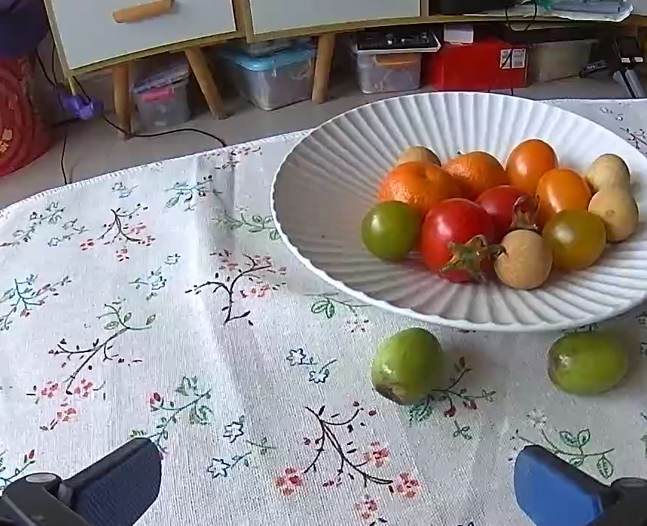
I need to know which is nearer the camera, the floral cloth at (205, 391) or the white plate at (324, 167). Answer in a sentence. Out of the floral cloth at (205, 391) and the white plate at (324, 167), closest to the camera is the floral cloth.
Give me the depth of point (156, 407). [inches] Tell me briefly. The photo places point (156, 407) at a depth of 9.0 inches.
Which lies at the greater depth: point (389, 408) or point (527, 184)? Answer in a sentence. Ranking point (389, 408) and point (527, 184) by depth, the farther comes out as point (527, 184).
